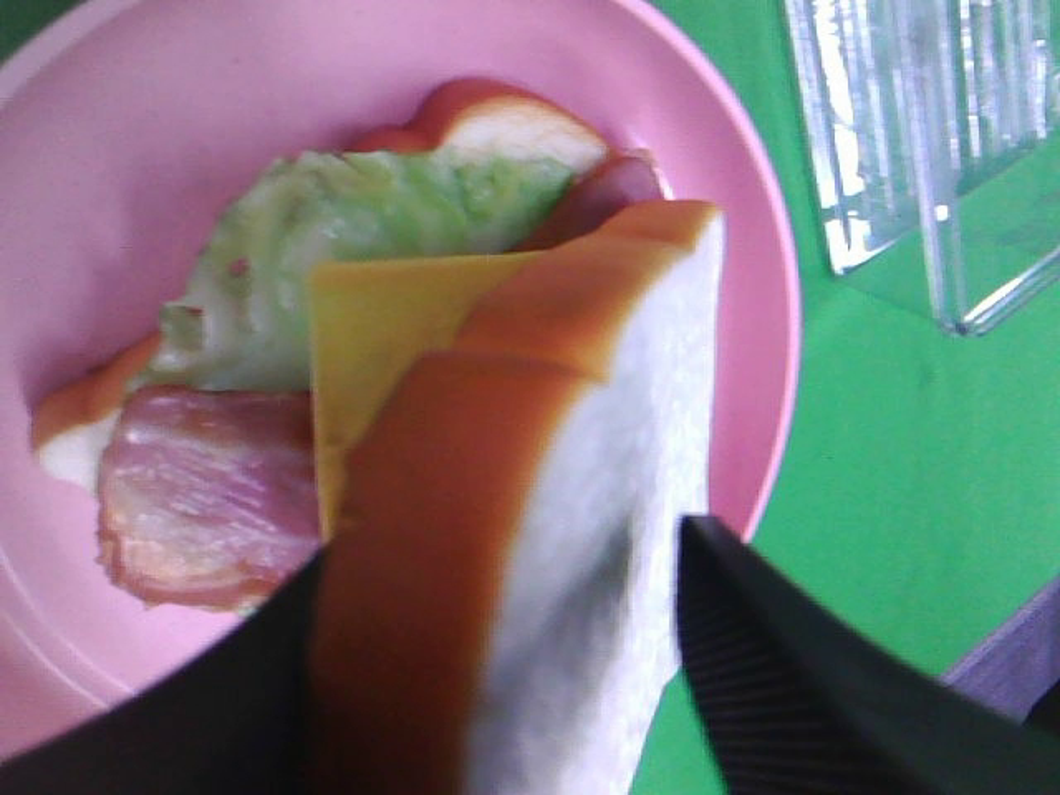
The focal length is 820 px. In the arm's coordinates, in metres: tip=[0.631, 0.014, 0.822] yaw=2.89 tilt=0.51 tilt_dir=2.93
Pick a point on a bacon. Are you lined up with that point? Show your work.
Bacon: pixel (207, 487)
Spot straight below the gripper: (344, 386)
Error right in the image ≈ -0.035 m
Error up in the image ≈ -0.004 m
Image right, in the arm's axes = (cos(yaw), sin(yaw)) = (cos(2.89), sin(2.89)) = (-0.969, 0.249)
Image up, in the arm's axes = (-sin(yaw), cos(yaw)) = (-0.249, -0.969)
Move = error right × image right + error up × image up = -0.035 × (-0.969, 0.249) + (-0.004) × (-0.249, -0.969) = (0.035, -0.005) m
Goal = tip + move = (0.631, 0.014) + (0.035, -0.005) = (0.666, 0.009) m
Length of the move = √(0.035² + (-0.005)²) = 0.035 m
Lined up (within 0.02 m)? 0.035 ≥ 0.02, so no
